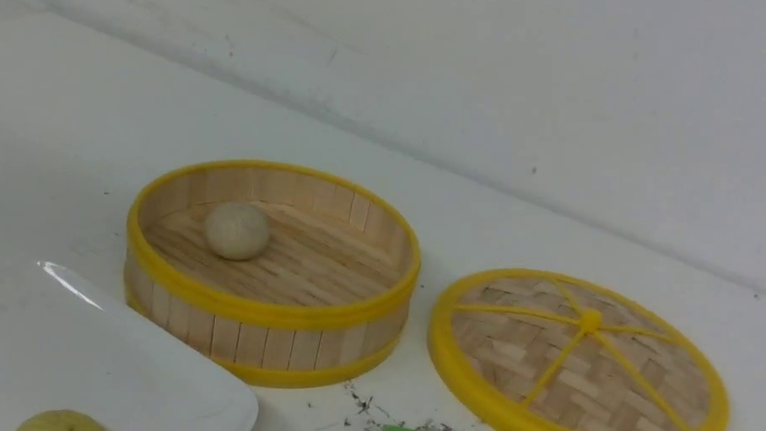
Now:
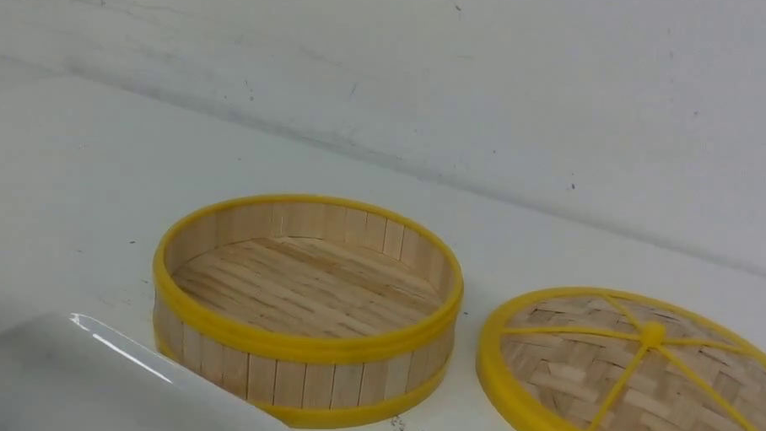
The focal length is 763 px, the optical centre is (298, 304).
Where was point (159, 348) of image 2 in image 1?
[128, 302]
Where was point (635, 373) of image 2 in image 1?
[571, 354]
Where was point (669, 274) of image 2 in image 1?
[615, 261]
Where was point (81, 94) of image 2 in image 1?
[59, 35]
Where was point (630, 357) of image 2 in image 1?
[568, 339]
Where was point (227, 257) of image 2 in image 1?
[198, 217]
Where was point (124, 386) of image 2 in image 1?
[93, 337]
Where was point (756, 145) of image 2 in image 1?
[708, 145]
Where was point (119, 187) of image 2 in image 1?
[94, 137]
